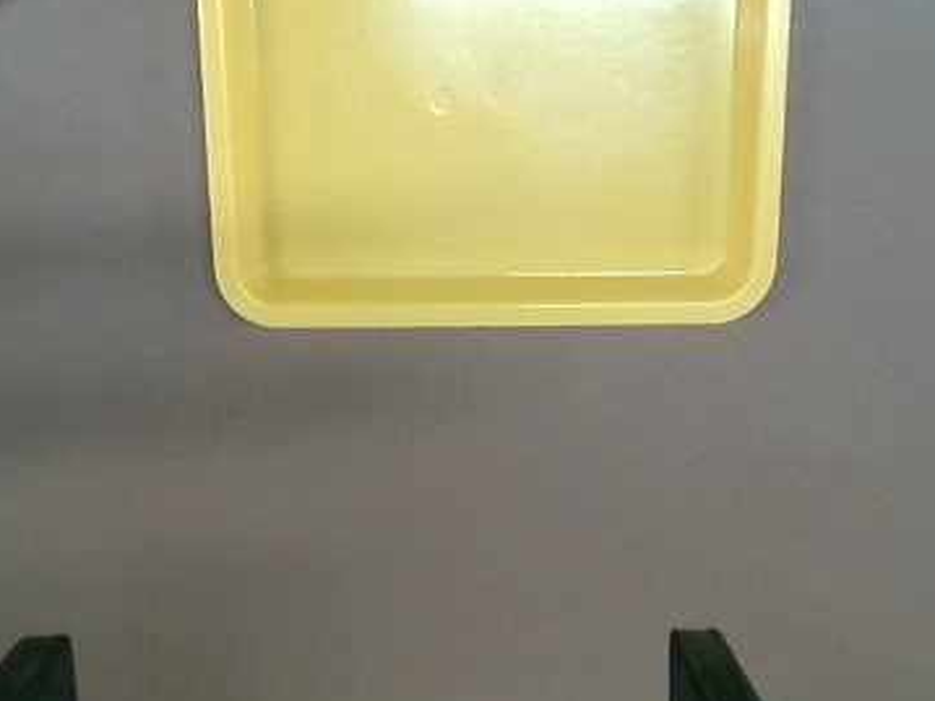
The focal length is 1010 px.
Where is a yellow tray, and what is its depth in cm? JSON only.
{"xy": [496, 76], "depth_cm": 59.9}
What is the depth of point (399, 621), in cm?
67.7
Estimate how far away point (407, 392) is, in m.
0.642
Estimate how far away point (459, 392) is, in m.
0.641
